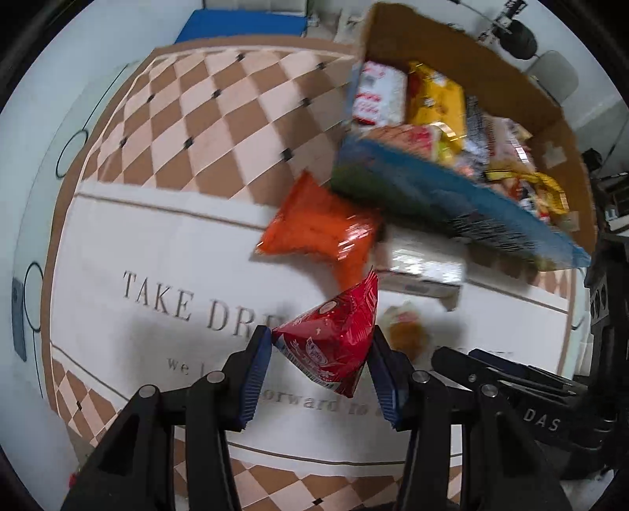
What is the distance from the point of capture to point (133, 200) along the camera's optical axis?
209 millimetres

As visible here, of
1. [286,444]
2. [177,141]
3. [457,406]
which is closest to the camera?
[457,406]

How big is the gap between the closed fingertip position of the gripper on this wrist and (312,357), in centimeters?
3.2

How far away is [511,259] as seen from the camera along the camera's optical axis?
237 millimetres

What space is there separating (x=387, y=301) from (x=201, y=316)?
176 millimetres

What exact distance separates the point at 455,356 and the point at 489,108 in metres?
0.374

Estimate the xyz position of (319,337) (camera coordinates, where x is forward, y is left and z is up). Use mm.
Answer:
(96, -1, -29)

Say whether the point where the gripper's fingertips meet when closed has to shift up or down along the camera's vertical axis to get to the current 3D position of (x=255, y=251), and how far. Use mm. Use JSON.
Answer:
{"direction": "up", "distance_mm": 49}

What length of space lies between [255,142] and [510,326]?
0.375 meters

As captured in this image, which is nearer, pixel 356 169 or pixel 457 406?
pixel 457 406

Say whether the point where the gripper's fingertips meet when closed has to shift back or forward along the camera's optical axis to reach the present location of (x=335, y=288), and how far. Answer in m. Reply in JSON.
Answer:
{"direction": "forward", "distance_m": 0.087}

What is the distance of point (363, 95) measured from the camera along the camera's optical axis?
0.223m

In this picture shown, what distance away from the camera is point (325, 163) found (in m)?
0.230

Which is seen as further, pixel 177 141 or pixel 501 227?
pixel 177 141

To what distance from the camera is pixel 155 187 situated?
0.213 m

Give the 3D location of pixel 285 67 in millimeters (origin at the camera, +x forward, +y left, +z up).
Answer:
(242, 42, 270)

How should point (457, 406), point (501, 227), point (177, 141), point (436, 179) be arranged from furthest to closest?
point (177, 141), point (501, 227), point (436, 179), point (457, 406)

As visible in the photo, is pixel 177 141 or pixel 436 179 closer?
pixel 436 179

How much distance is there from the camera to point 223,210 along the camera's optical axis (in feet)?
0.711

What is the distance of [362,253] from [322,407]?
0.149m

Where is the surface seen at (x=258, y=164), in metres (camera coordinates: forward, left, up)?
(0.224, 0.059, 0.103)

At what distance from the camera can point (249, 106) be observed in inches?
9.10

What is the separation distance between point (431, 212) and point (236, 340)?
0.679ft

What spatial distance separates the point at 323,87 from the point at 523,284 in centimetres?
36.9

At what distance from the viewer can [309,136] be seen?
23.3 cm

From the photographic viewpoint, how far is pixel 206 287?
8.18 inches

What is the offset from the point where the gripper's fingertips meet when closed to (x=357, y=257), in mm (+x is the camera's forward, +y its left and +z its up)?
(58, -32, 42)
